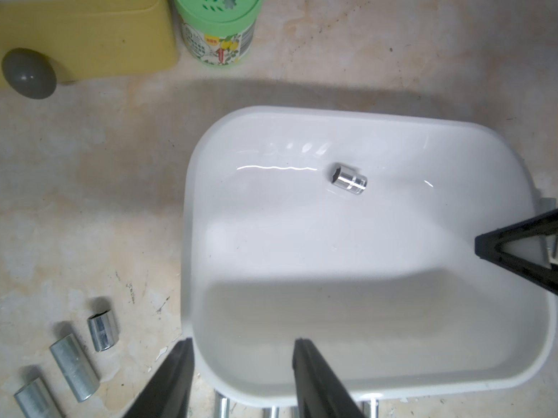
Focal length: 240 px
| the small metal socket seen at <348, 179> side-to-side offset relative to the gripper (centimetres; use signs: + is right) | +8.7 |
| the green-lidded canister side-to-side offset relative to the gripper (centimetres; positive means right) | -2.3 |
| the green-lidded canister approach depth from the jaw tips (centimetres) | 14.1 |
| the small metal socket seen at <348, 179> distance from lens (centimetres) | 21.4 |
